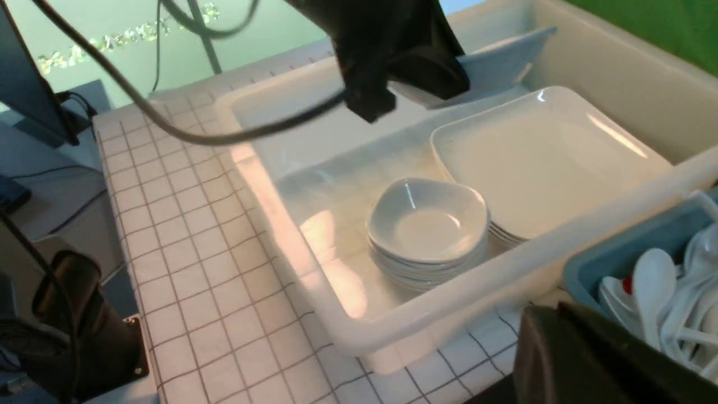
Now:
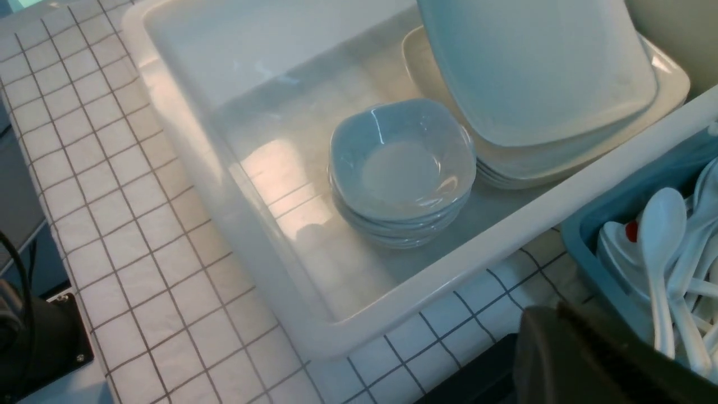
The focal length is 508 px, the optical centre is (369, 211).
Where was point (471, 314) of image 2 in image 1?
[487, 357]
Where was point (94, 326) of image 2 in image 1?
[154, 345]
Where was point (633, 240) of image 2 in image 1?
[628, 292]
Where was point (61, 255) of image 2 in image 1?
[134, 287]
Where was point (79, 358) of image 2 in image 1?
[137, 371]
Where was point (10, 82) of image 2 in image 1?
[111, 155]
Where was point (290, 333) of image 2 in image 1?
[330, 327]
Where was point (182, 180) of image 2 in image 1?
[242, 233]
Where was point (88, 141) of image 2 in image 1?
[168, 200]
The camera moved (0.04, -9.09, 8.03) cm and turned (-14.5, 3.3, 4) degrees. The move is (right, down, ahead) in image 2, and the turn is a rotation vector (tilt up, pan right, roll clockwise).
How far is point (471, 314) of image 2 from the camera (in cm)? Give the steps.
In image 1: (487, 357)
Lens distortion: small
Corrected for the turn = (487, 357) rotated by (14.5, -3.3, -4) degrees = (458, 217)
Shift in y = 217 − 314 = -97 px
Pixels from centre = 217 − 211 = 6 px
Depth = (focal length × move down − pixels from centre × move ahead) ÷ shift = (508 × (-9.09) − 6 × 8.03) ÷ (-97) = (-4617.72 − 48.18) ÷ (-97) = -4665.9 ÷ (-97) = 48.1 cm
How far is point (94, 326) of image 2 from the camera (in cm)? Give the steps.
In image 1: (154, 345)
Lens distortion: small
Corrected for the turn = (154, 345) rotated by (14.5, -3.3, -4) degrees = (133, 231)
Shift in y = 231 − 326 = -95 px
Pixels from centre = 231 − 211 = 20 px
Depth = (focal length × move down − pixels from centre × move ahead) ÷ shift = (508 × (-9.09) − 20 × 8.03) ÷ (-95) = (-4617.72 − 160.6) ÷ (-95) = -4778.32 ÷ (-95) = 50.3 cm
